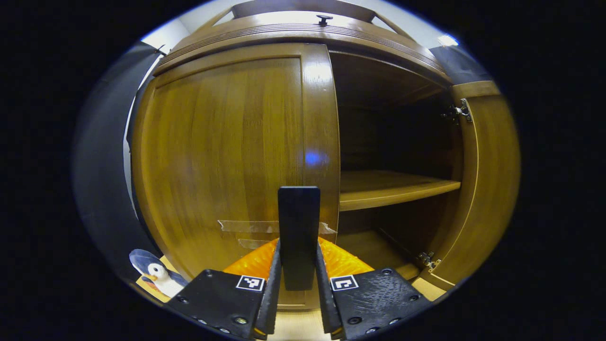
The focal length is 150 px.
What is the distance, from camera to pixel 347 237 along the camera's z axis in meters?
0.447

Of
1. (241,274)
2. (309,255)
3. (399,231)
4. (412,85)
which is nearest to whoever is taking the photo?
(241,274)

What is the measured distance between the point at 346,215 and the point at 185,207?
0.460 m

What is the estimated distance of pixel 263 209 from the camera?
0.445 feet

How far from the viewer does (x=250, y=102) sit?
12.2 centimetres

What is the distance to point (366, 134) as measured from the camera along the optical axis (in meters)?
0.456

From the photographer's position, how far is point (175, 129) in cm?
11.7

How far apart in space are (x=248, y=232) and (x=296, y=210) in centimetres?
7.2

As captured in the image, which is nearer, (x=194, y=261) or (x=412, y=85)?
(x=194, y=261)

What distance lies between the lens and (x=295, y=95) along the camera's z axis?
12.4cm

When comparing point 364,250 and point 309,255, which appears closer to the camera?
point 309,255

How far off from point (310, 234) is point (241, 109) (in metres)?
0.138

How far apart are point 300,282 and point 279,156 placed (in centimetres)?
14.5

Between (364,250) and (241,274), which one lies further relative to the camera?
(364,250)

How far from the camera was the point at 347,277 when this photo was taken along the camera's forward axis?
2.39 inches

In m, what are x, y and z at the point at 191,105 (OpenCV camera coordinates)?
(-0.120, -0.082, 0.115)

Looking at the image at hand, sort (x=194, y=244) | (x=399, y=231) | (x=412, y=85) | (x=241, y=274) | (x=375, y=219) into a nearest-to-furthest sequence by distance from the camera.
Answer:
1. (x=241, y=274)
2. (x=194, y=244)
3. (x=412, y=85)
4. (x=399, y=231)
5. (x=375, y=219)

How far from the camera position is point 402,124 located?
32.9 cm

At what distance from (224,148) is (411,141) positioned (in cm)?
39.3

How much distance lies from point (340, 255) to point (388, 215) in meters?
0.402

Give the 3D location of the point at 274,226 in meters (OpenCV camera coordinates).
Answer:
(-0.027, 0.060, 0.138)

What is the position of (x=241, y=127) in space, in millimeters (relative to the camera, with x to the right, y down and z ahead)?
(-56, -46, 125)

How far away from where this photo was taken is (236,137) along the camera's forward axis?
126mm
